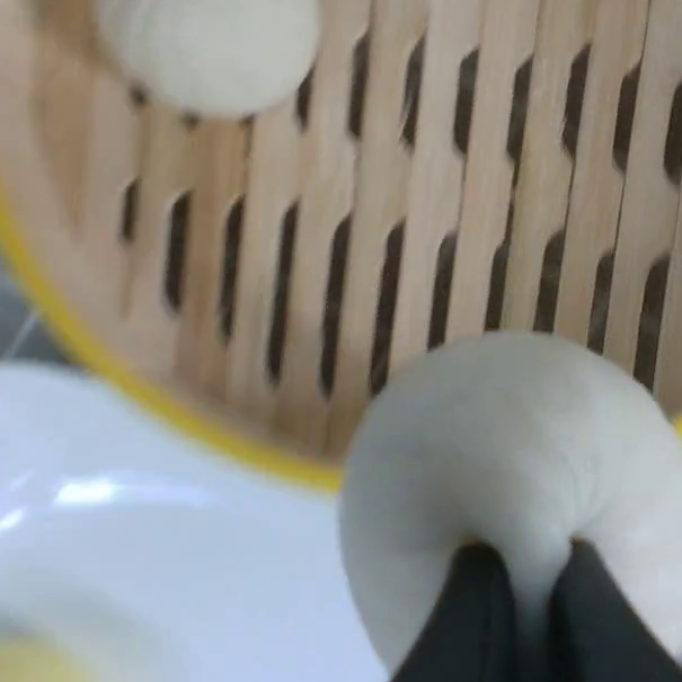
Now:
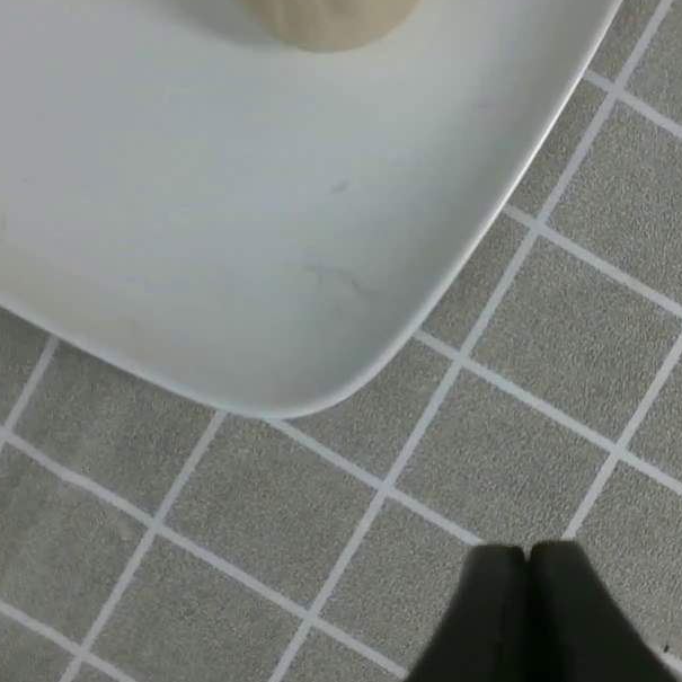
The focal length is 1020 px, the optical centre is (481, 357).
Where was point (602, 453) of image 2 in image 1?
out of view
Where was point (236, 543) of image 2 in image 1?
out of view
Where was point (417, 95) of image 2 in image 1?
out of view
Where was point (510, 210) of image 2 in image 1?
out of view
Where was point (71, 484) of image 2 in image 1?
out of view
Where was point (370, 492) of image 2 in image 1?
out of view
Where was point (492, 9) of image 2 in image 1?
out of view
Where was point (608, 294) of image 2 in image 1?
out of view
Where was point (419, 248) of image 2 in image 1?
out of view
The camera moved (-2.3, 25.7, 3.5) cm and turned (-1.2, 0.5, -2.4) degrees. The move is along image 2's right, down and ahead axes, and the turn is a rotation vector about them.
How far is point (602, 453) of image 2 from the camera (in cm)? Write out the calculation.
Match in image 1: out of view, so can't triangulate
Depth by eye ≈ 27.5 cm
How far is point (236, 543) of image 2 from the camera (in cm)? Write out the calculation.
Match in image 1: out of view, so can't triangulate
Depth by eye ≈ 28.0 cm
